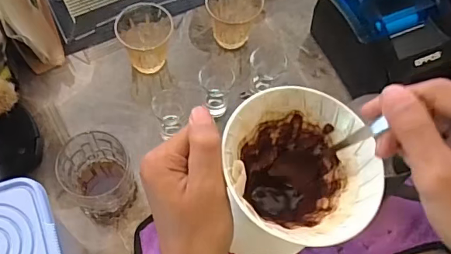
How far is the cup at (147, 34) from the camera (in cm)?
60.2
